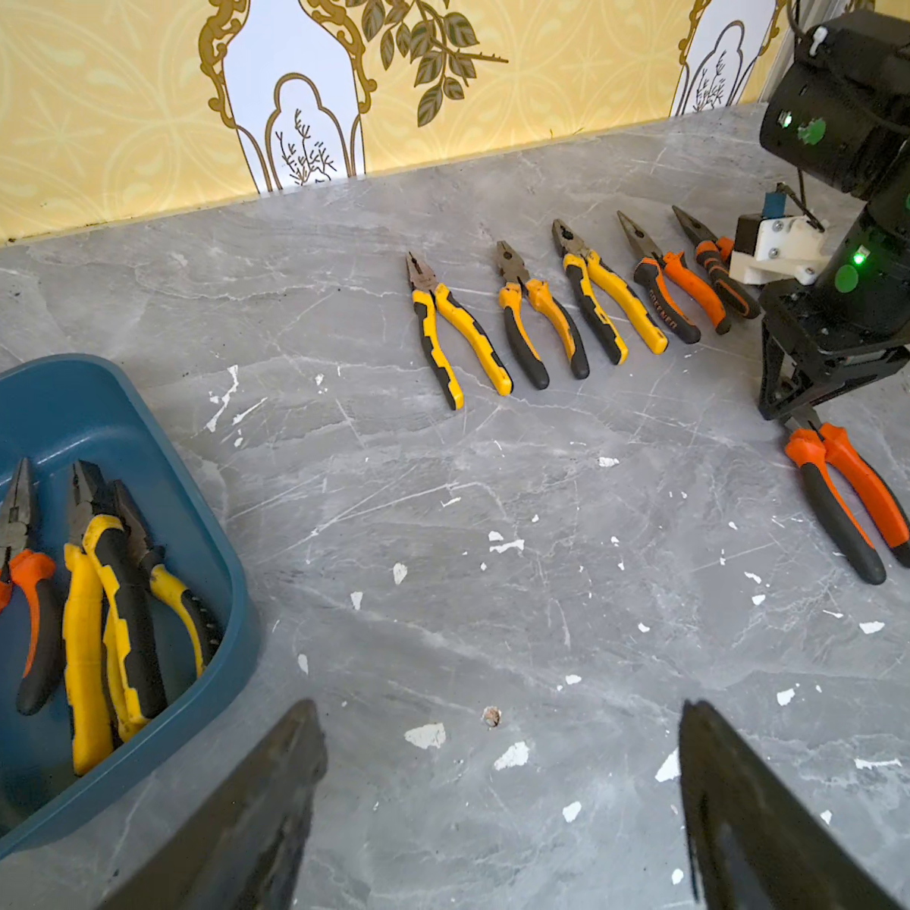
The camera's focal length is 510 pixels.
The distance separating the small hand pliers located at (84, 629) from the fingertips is 29.7 cm.
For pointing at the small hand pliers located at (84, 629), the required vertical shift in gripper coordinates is down.
